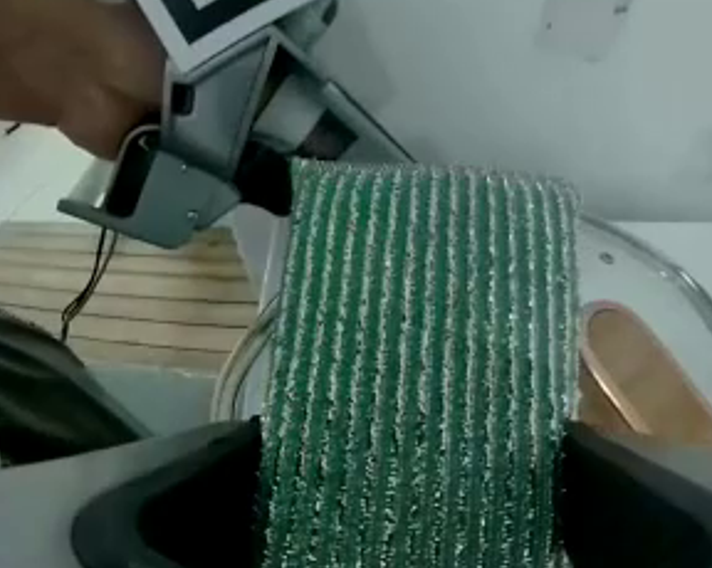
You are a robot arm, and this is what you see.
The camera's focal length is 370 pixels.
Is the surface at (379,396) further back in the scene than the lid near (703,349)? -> No
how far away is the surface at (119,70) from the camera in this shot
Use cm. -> It's about 11.3cm away.
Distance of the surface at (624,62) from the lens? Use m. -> It's 0.183m away.
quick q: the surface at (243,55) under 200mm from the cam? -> Yes
